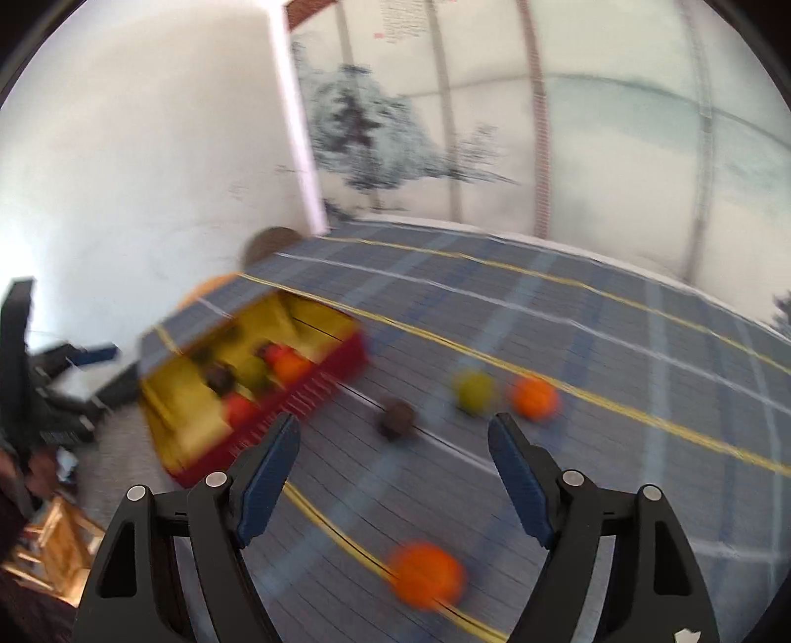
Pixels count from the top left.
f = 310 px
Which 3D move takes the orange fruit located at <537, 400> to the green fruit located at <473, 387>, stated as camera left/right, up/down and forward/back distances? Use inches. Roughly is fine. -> left: 2; up: 0; forward: 1
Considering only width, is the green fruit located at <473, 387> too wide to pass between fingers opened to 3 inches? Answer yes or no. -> no
